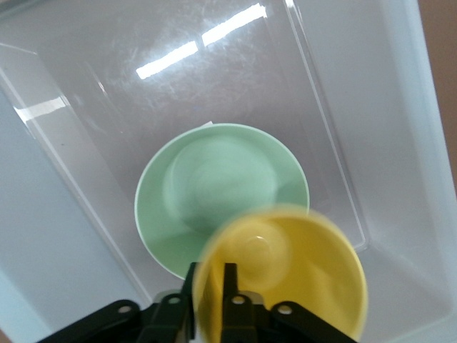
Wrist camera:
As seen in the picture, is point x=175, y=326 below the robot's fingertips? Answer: Yes.
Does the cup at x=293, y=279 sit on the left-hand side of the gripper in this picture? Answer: No
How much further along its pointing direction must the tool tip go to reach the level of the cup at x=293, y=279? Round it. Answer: The cup at x=293, y=279: 2 centimetres.
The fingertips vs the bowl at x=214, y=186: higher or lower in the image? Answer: In the image, the fingertips appear lower than the bowl at x=214, y=186.
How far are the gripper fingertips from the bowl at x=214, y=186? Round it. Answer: Around 9 centimetres, I'd say.
